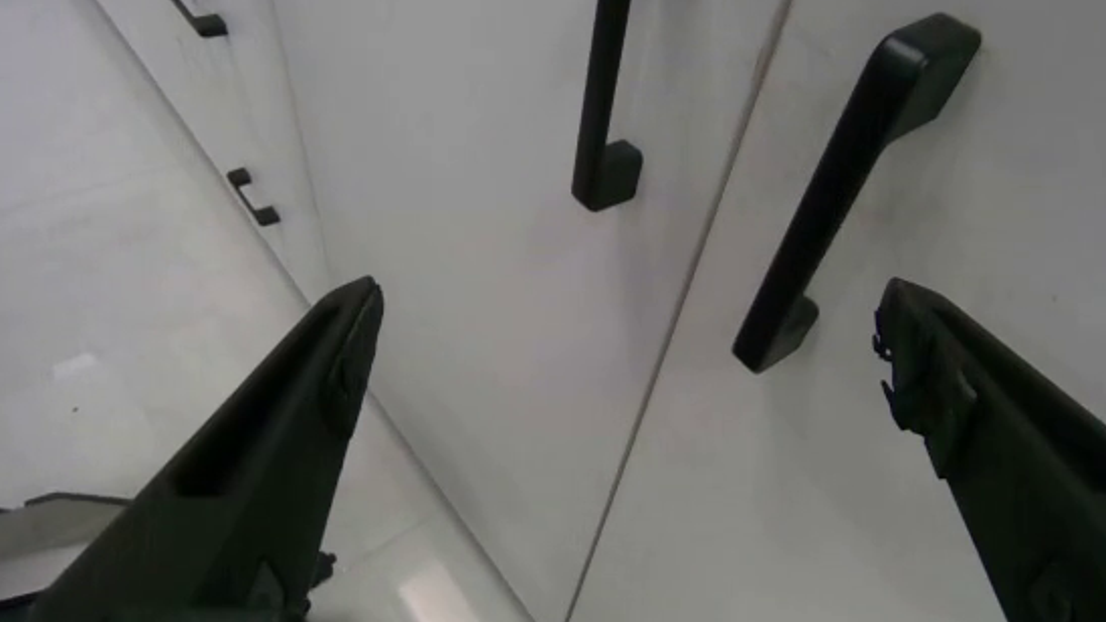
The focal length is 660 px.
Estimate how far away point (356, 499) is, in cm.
74.1
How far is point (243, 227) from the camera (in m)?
0.984
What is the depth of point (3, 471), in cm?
74.9
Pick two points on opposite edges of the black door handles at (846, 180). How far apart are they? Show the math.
Real span ≈ 8.7 cm
Edges: (739, 358), (946, 16)
Span in the image = sqrt((946 - 739)^2 + (358 - 16)^2) = 400 px
